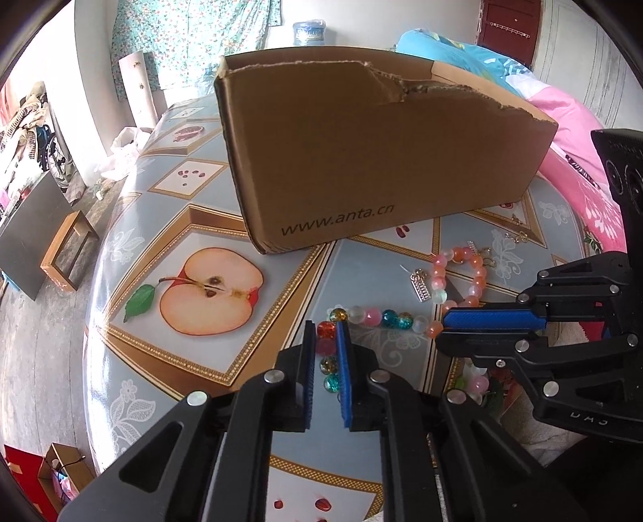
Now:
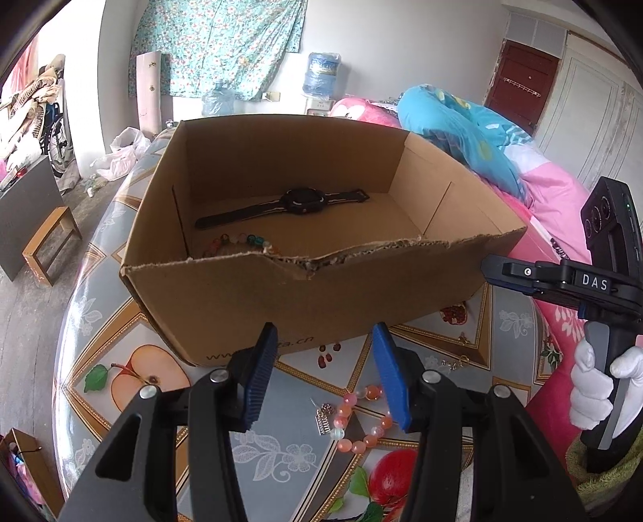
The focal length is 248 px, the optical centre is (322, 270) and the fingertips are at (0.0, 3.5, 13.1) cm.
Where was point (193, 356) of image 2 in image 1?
[268, 232]
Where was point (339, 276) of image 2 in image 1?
[423, 110]
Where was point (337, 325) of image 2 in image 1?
[414, 192]
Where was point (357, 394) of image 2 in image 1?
[446, 256]
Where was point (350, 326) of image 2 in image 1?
[425, 197]
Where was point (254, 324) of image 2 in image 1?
[343, 175]
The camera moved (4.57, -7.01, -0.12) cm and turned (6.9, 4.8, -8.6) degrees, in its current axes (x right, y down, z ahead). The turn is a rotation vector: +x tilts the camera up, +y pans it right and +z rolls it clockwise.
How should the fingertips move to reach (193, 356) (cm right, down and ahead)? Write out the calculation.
Match in image 1: (268, 232)
Lens distortion: too large to triangulate
Estimated depth ≈ 14.1 cm
Right of the camera ≈ -8.5 cm
Down from the camera ≈ 5.7 cm
Offset = (right, down, depth) − fingertips = (-8.5, 5.7, 14.1) − (0.0, 3.5, 13.1) = (-8.5, 2.2, 1.0) cm
Between the fingers? no
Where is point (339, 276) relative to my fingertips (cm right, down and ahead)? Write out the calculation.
Match in image 1: (423, 110)
Lens distortion: too large to triangulate
Estimated depth ≈ 11.6 cm
Right of the camera = (x − centre x) × depth / focal length = (339 − 322) × 11.6 / 248 = 0.8 cm
Down from the camera = (y − centre y) × depth / focal length = (276 − 270) × 11.6 / 248 = 0.3 cm
Offset = (right, down, depth) − fingertips = (0.8, 0.3, 11.6) − (0.0, 3.5, 13.1) = (0.8, -3.2, -1.5) cm
Between the fingers? no
